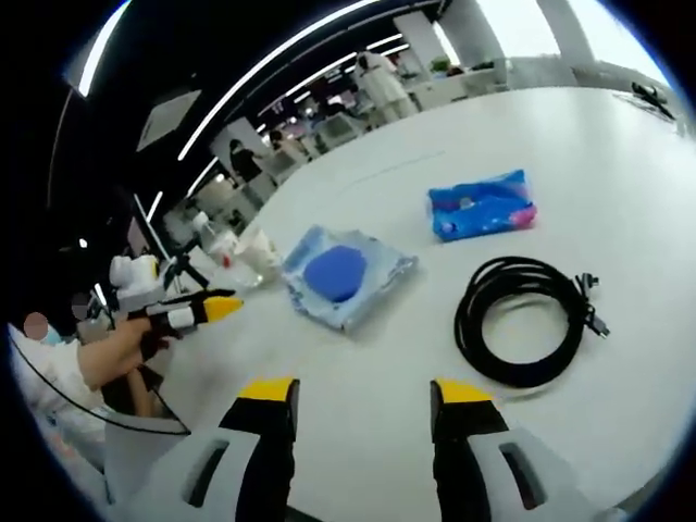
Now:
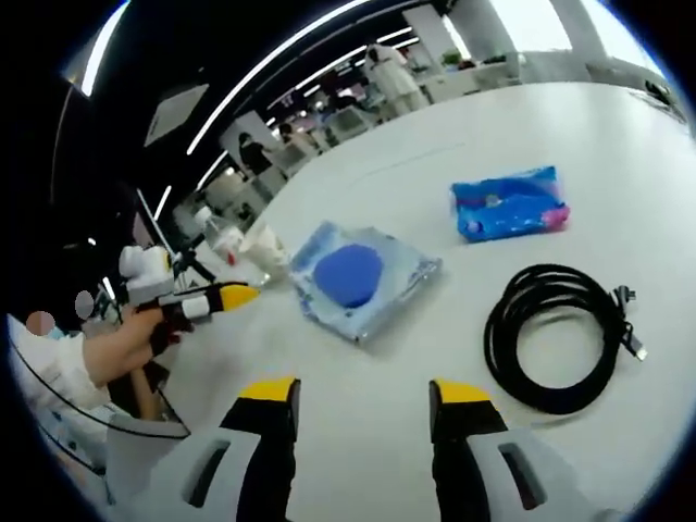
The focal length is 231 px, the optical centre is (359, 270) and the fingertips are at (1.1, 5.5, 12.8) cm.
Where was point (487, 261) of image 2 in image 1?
[459, 257]
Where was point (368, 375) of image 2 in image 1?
[353, 361]
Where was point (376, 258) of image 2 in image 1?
[361, 258]
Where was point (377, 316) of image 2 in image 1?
[361, 307]
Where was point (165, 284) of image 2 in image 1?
[154, 293]
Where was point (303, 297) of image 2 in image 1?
[295, 294]
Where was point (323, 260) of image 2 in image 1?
[312, 261]
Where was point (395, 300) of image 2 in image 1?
[376, 292]
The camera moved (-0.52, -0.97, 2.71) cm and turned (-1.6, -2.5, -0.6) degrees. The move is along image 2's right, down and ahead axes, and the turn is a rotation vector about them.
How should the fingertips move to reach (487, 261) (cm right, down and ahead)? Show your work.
In image 1: (459, 257)
Lens distortion: too large to triangulate
Estimated depth ≈ 18.8 cm
Right of the camera ≈ 11.8 cm
Down from the camera ≈ -0.8 cm
Offset = (right, down, depth) - fingertips = (11.8, -0.8, 18.8) - (1.1, 5.5, 12.8) = (10.7, -6.3, 6.0) cm
Between the fingers? no
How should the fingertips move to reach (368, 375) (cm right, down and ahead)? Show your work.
In image 1: (353, 361)
Lens distortion: too large to triangulate
Estimated depth ≈ 17.8 cm
Right of the camera ≈ 0.8 cm
Down from the camera ≈ 8.8 cm
Offset = (right, down, depth) - fingertips = (0.8, 8.8, 17.8) - (1.1, 5.5, 12.8) = (-0.3, 3.3, 5.0) cm
Between the fingers? no
